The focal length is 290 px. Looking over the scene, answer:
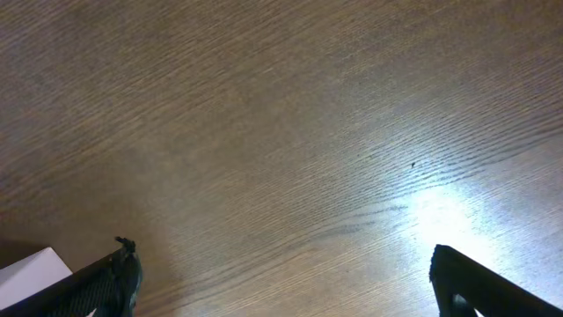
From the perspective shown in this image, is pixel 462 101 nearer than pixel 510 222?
Yes

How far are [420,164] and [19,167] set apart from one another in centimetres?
34.9

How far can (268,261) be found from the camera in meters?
0.278

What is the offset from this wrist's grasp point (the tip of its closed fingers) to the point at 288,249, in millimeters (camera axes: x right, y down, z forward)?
(10, 54, 180)

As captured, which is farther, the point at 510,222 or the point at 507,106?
the point at 510,222

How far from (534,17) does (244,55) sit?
23.0 cm

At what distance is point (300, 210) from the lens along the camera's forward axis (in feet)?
0.865

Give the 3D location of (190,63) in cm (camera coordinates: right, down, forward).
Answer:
(-7.0, -7.3, 22.4)

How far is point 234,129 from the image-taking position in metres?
0.240

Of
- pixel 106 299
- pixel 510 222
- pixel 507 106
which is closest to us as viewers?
pixel 106 299

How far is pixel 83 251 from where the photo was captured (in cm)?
26.7

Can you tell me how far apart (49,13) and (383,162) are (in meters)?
0.288

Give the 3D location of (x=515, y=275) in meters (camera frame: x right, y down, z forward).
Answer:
(0.247, 0.123, 0.295)

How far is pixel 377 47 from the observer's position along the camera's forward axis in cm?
22.5

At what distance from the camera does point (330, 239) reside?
273 millimetres

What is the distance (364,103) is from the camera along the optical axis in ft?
0.780

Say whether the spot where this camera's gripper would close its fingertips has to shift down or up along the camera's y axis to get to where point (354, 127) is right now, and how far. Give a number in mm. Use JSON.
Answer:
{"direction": "up", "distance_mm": 60}

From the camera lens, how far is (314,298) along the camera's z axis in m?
0.293

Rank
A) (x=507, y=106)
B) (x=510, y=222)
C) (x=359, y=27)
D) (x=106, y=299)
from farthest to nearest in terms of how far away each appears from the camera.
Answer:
(x=510, y=222), (x=507, y=106), (x=359, y=27), (x=106, y=299)

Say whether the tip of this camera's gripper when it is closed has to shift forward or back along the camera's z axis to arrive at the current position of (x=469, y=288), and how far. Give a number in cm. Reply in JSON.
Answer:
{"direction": "back", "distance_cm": 2.0}

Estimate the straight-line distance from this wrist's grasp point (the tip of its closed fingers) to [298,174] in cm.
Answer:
16.1

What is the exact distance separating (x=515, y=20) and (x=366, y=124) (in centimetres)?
14.0

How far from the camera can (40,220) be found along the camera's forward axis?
25.7 centimetres

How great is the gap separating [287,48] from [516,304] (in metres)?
0.204

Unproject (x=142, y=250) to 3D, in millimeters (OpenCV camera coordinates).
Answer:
(-129, 88, 269)

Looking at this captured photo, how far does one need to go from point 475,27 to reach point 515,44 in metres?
0.037

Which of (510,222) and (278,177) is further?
(510,222)
